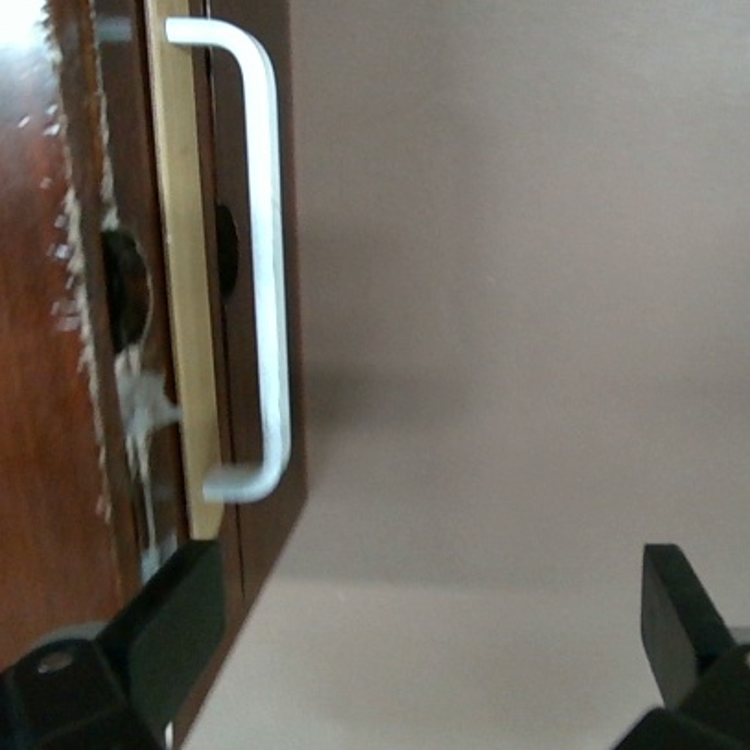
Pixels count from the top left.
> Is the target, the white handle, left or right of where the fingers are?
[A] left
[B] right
[A]
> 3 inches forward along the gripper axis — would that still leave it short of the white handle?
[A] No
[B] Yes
[B]
